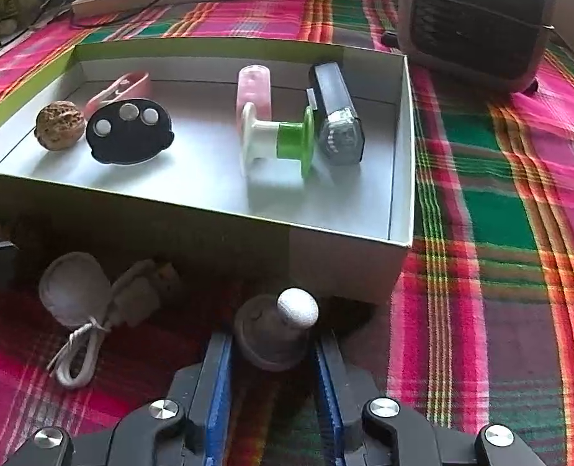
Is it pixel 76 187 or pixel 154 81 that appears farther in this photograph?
pixel 154 81

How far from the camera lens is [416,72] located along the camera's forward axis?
0.859 ft

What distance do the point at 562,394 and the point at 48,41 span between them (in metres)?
0.557

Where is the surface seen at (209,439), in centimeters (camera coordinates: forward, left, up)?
(7.0, 1.6, -4.3)

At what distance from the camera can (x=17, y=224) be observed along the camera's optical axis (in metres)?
0.149

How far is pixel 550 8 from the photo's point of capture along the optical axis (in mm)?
183

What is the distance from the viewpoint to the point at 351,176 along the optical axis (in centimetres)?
18.0

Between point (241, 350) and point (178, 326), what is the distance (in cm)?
3.2

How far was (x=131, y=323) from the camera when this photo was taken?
0.408 ft

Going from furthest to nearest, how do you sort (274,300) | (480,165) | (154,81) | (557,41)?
(557,41) → (154,81) → (480,165) → (274,300)

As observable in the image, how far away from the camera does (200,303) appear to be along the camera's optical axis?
5.43 inches

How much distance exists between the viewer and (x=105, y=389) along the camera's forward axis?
11.4 cm

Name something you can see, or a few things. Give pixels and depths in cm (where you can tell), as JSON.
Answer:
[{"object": "brown walnut", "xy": [60, 126], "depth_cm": 18.2}, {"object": "black oval fob", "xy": [129, 131], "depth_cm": 17.7}, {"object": "white cable", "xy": [84, 352]}, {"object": "dark oblong case", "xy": [336, 115], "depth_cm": 16.7}, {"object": "shallow green-rimmed box", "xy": [332, 251], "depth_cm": 11.7}, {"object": "white-and-green spool", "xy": [277, 140], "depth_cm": 16.3}]

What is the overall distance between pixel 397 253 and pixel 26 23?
646mm

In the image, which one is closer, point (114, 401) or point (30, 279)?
point (114, 401)

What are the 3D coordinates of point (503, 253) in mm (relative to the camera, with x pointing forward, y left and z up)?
(153, -98, -9)

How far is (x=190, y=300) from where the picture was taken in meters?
0.139

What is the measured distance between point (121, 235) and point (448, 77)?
0.831 ft
